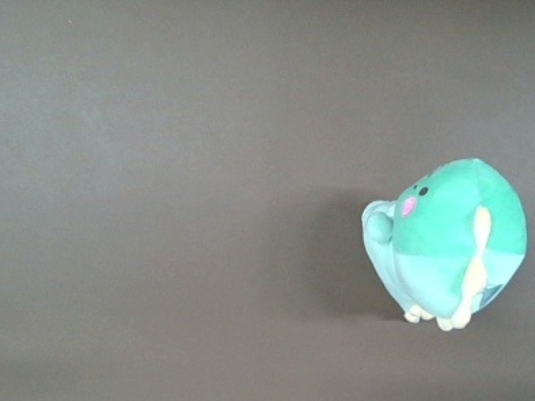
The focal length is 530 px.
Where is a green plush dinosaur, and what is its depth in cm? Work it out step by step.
Location: (446, 245)
Endpoints: (419, 181), (484, 305)
Size in the image = √((484 − 419)² + (305 − 181)²) = 140 px
Physical size ≈ 10.9 cm
Distance = focal length × physical size / size in the image = 530 × 10.9 / 140 = 41.3 cm
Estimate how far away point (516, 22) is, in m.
0.533
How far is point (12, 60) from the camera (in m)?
0.545
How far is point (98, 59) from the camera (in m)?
0.544
